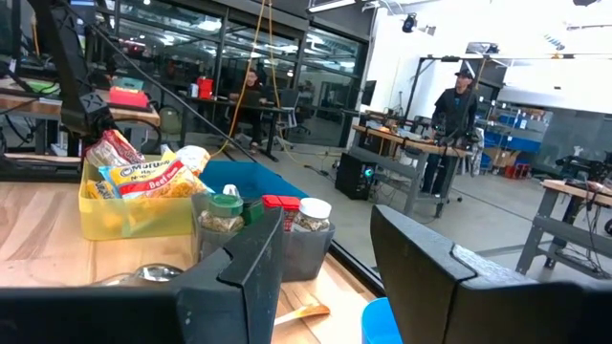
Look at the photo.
**Is the blue bin seen at x=379, y=326 further left than the gripper is? Answer yes or no.**
no

**How far forward until the jaws are level with the blue bin seen at x=379, y=326, in meters?**
0.166

